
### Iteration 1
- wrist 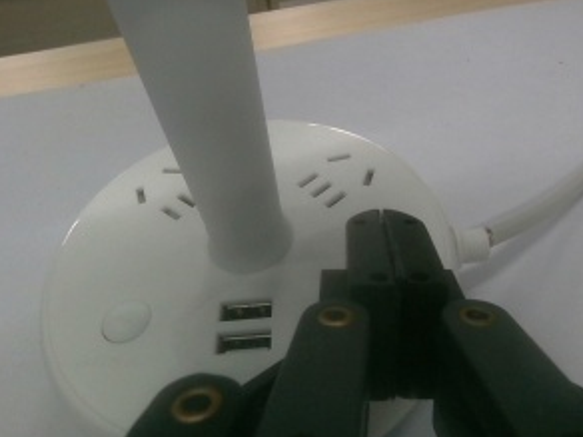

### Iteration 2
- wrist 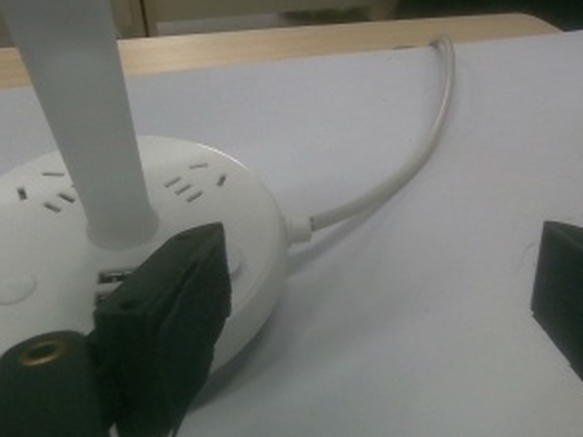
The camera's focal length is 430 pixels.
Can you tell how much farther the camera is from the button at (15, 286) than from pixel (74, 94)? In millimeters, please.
Looks like 26 mm.

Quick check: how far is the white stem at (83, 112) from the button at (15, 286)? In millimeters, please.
About 62 mm.

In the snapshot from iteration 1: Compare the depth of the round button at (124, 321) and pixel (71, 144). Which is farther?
Looks like pixel (71, 144).

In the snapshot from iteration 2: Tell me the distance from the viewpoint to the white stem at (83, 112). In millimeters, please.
122 mm.

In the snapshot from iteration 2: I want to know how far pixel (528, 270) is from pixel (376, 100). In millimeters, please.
roughly 155 mm

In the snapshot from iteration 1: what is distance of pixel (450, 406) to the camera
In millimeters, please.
Approximately 66 mm.

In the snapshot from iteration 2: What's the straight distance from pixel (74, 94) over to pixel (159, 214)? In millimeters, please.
About 59 mm, straight-line.

